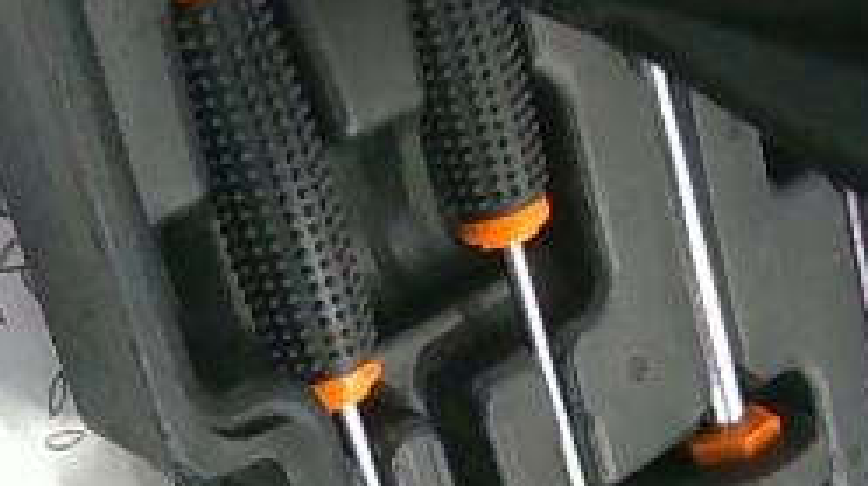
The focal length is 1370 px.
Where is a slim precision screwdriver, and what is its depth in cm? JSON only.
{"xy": [285, 232], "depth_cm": 14.1}
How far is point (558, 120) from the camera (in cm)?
15.8
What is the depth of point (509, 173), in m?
0.159
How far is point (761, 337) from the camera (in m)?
0.178
